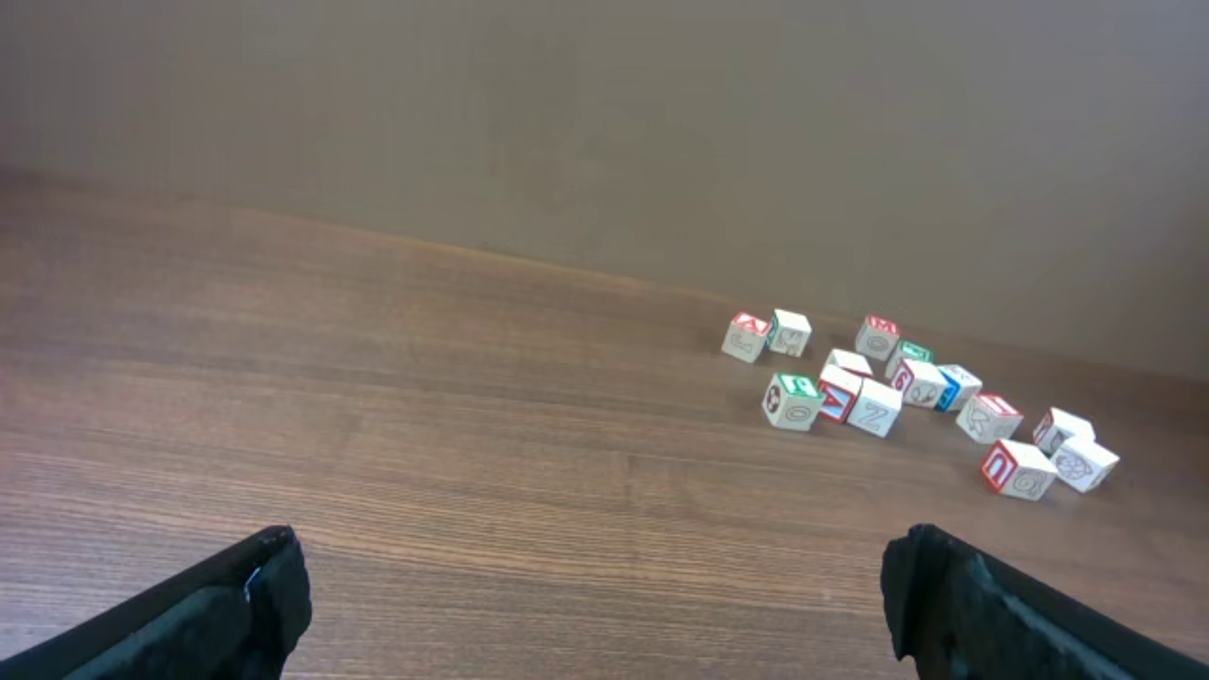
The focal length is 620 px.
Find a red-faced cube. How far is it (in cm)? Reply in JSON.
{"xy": [879, 329], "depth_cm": 58.2}
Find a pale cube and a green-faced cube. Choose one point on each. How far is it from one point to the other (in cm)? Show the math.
Pale cube: pixel (1017, 469), depth ≈ 42.8 cm
Green-faced cube: pixel (790, 395), depth ≈ 44.0 cm
Offset in the image plane ≈ 16.6 cm
Depth offset = 44.0 − 42.8 = 1.2 cm
Distance = √(offset in the image plane² + depth offset²) = √(16.6² + 1.2²) = 16.6 cm
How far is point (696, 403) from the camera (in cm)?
45.4
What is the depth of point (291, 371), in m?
0.384
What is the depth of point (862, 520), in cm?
38.1
